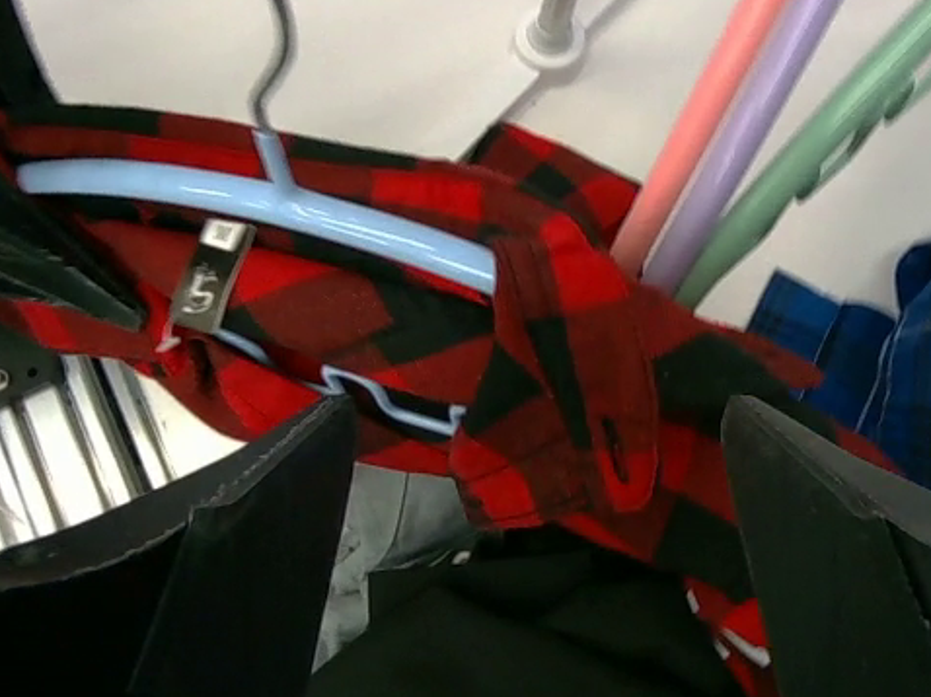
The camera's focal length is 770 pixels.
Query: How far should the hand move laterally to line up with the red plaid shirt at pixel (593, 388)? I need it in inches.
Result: Right: 0.6 in.
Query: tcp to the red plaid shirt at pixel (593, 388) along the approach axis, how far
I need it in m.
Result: 0.036 m.
